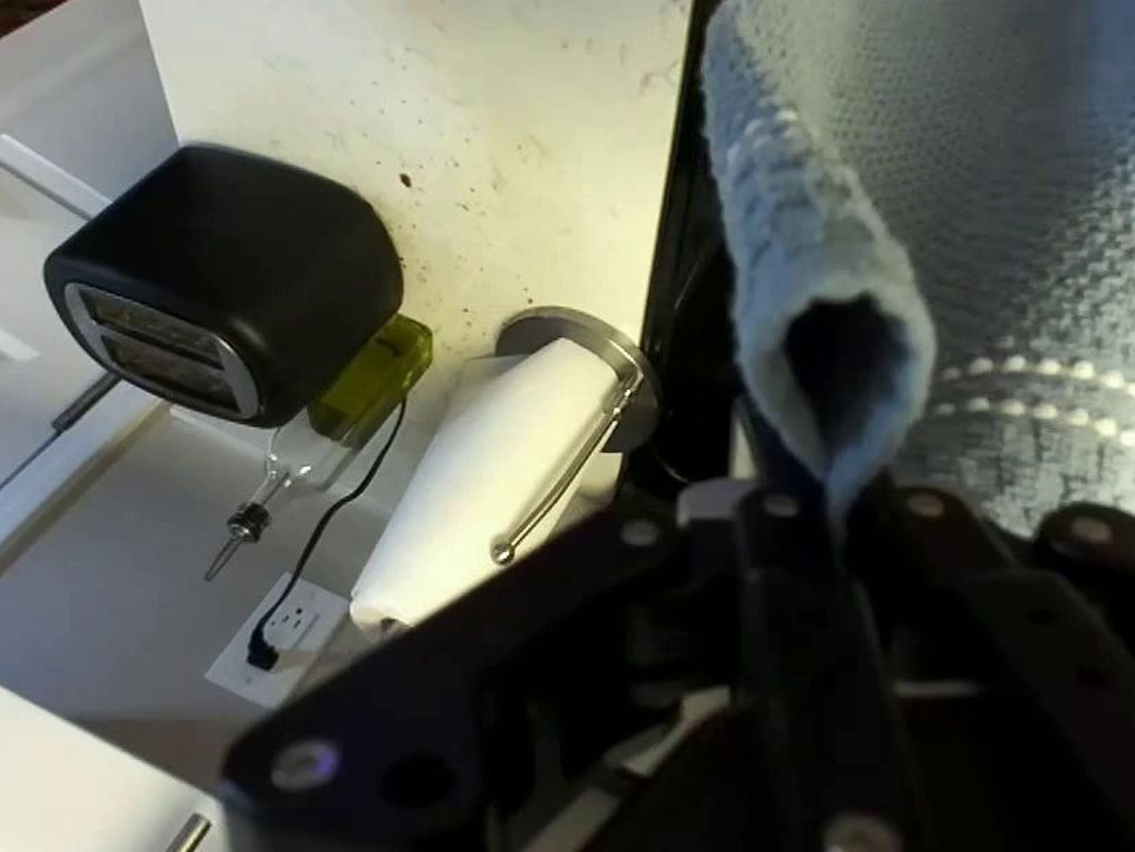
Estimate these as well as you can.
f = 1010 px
<question>At what distance from the camera does the paper towel roll appear? No need to be exact. Tell me briefly.</question>
<answer>Roughly 0.83 m.</answer>
<question>What's the real length of the paper towel roll, longest dimension? No need to be exact. Answer in a sentence.</question>
<answer>I'd guess 0.29 m.</answer>
